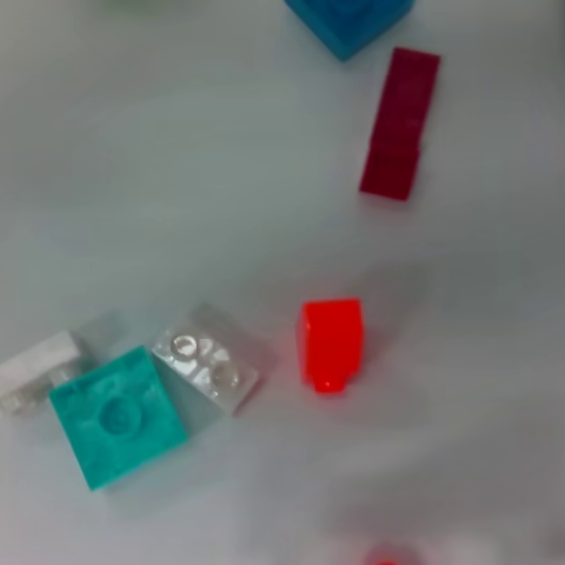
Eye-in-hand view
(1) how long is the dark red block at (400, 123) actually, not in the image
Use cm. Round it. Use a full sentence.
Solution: Judging from the image, the dark red block at (400, 123) is about 5 centimeters long.
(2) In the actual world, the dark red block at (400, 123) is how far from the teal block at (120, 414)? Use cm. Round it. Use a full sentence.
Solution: Going straight from the dark red block at (400, 123) to the teal block at (120, 414) covers 13 centimeters.
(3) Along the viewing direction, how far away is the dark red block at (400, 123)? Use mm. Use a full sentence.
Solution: The estimated depth of the dark red block at (400, 123) from the camera is 232 millimeters.
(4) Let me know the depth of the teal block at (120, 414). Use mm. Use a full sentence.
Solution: In this image, the depth of the teal block at (120, 414) is roughly 213 millimeters.
